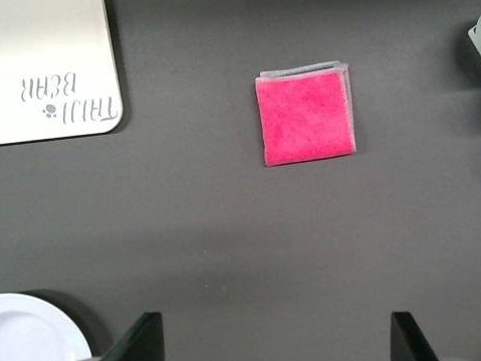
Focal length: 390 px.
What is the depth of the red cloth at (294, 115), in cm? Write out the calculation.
Actual size ~ 11.9 cm
Opposite edges: (261, 120), (350, 109)
Apparent size = sqrt((350 - 261)**2 + (120 - 109)**2) = 90 px
Distance = focal length * actual size / apparent size = 390 * 11.9 / 90 = 51.6 cm
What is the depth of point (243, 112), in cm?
53.0
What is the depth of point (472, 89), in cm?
51.2
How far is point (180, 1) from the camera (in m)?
0.510
